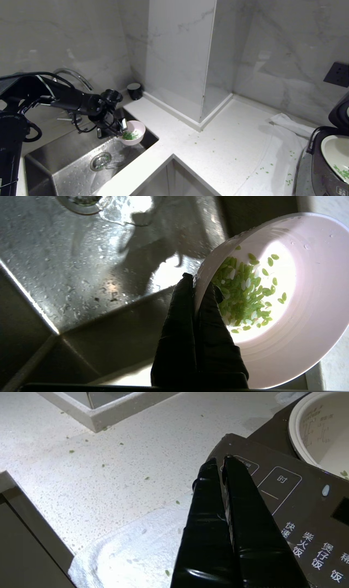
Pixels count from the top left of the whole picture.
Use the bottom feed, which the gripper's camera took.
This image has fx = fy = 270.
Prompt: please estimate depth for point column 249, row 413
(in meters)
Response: Roughly 0.579 m.

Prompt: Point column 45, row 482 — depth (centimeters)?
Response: Roughly 48.3 cm.

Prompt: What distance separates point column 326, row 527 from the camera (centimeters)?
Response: Roughly 13.3 cm.

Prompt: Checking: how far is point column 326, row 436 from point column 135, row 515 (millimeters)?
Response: Roughly 286 mm.

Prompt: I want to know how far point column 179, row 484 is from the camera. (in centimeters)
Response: Roughly 44.1 cm.

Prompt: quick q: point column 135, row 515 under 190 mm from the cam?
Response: No.

